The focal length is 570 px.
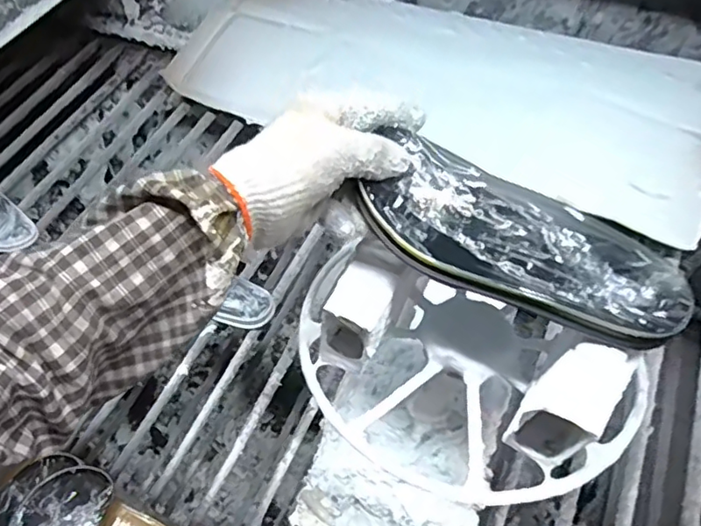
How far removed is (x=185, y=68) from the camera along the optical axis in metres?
1.239

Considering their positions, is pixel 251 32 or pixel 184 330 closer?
pixel 184 330

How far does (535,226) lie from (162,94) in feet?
3.397

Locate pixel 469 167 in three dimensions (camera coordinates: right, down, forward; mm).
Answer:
(79, -65, 437)

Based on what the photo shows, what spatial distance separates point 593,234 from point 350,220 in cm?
15.9

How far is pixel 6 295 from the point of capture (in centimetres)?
29.9

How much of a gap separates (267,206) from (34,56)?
1.176m

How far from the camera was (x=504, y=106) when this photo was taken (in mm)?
1097

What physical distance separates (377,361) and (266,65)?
0.785m

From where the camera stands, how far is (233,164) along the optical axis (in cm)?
35.6

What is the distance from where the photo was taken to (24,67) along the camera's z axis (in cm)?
122.3

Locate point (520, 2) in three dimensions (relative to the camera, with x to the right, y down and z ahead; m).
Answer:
(0.421, -0.674, 1.707)

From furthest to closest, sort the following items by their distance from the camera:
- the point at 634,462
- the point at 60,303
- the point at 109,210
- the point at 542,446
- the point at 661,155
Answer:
the point at 661,155, the point at 634,462, the point at 542,446, the point at 109,210, the point at 60,303

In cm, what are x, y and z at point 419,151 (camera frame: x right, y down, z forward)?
(4.5, -7.8, 43.7)

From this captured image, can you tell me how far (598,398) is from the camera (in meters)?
0.407

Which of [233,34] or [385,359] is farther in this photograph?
[233,34]

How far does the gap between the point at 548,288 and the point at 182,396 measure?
1.072 metres

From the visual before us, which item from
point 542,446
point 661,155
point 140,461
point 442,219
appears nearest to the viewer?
point 442,219

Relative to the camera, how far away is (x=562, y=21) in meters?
1.706

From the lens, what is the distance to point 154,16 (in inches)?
51.04

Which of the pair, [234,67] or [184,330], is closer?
[184,330]

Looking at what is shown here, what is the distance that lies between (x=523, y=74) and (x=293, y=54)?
1.454 ft

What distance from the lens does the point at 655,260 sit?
0.418m
